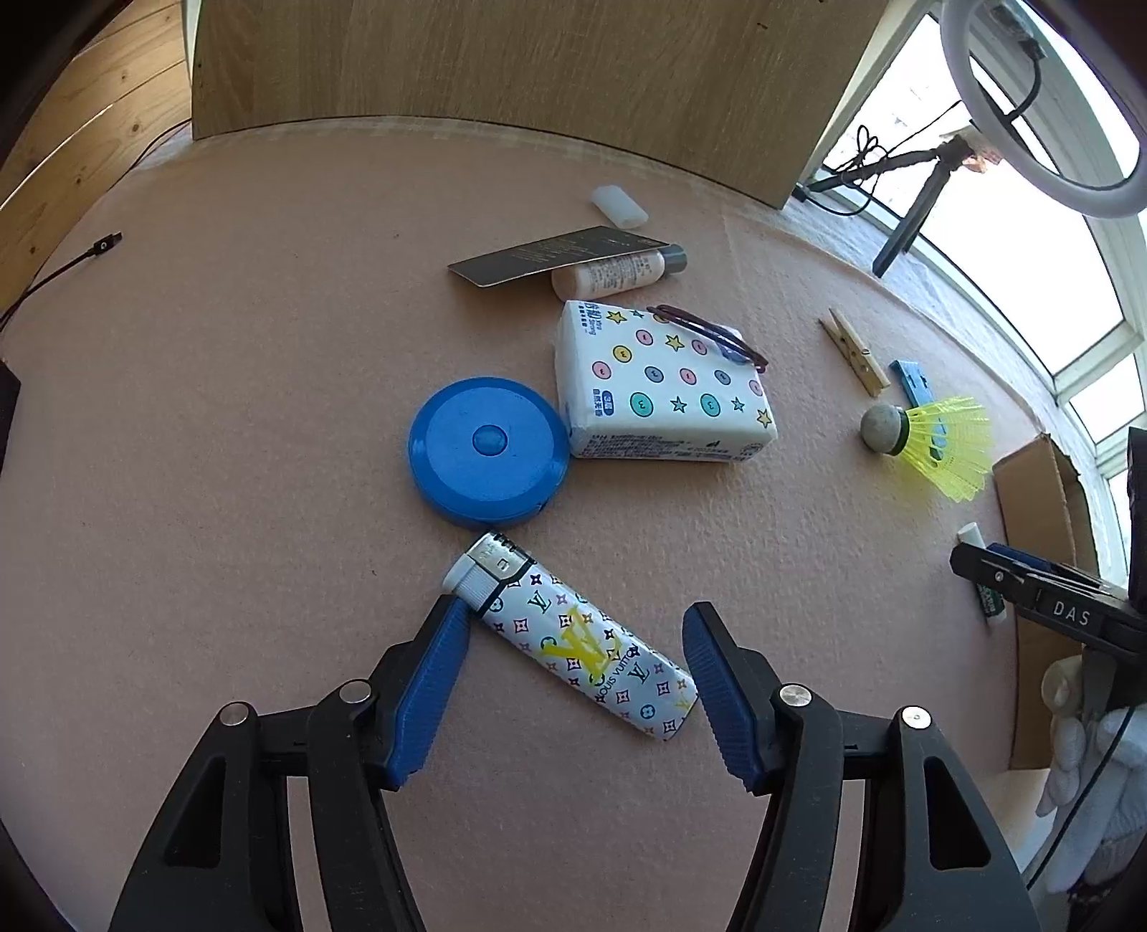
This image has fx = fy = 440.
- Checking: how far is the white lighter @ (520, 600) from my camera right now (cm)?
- About 11.5 centimetres.
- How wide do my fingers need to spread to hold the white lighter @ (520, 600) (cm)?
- About 2.2 centimetres.
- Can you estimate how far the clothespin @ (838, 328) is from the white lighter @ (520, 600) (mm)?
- About 235 millimetres.
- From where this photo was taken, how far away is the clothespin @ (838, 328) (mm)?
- About 217 millimetres.
